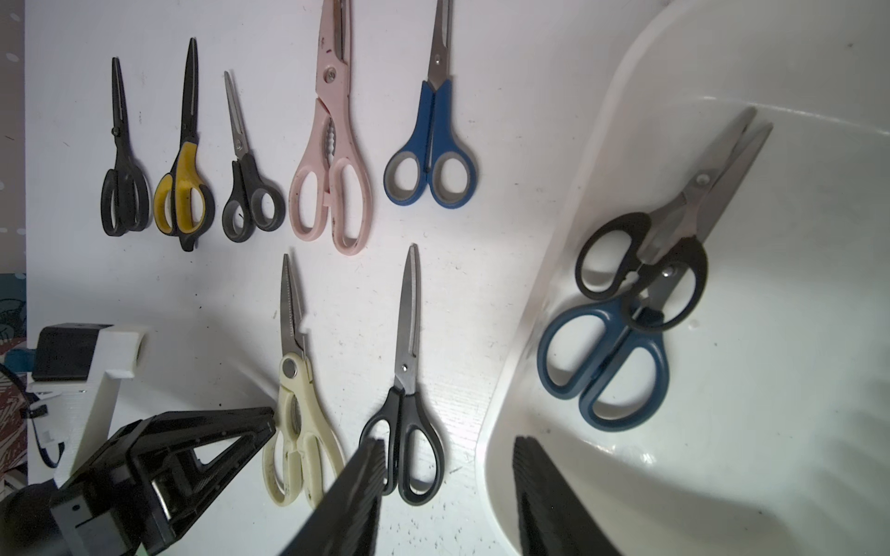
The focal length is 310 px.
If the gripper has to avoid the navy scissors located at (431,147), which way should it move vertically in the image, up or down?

Down.

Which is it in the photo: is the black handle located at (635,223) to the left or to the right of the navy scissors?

Right.

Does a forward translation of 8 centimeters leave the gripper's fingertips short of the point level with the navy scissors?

Yes.

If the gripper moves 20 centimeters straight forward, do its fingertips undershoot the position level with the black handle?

No.

